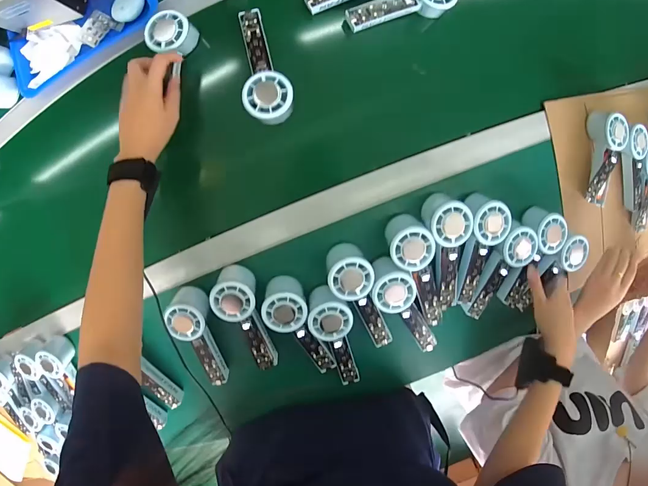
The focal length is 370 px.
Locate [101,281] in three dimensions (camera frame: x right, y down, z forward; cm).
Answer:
(-21.7, 3.6, 31.9)

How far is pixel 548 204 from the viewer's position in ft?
1.634

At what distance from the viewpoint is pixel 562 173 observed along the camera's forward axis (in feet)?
1.615

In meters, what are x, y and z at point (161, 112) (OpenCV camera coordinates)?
(-0.181, -0.153, 0.379)

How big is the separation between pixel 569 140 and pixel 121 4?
679 mm

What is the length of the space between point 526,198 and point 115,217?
54.3 cm

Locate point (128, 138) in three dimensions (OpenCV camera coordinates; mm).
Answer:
(-218, -124, 371)

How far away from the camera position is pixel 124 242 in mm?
346

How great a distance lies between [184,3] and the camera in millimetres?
415

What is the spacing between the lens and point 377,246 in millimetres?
503

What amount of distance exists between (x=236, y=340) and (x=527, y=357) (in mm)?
413

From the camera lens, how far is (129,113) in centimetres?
36.9

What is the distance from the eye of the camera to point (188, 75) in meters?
0.496

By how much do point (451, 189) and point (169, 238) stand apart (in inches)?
16.50

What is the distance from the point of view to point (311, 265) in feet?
1.674

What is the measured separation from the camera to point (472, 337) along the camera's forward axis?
536mm

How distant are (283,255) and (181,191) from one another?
0.184 meters
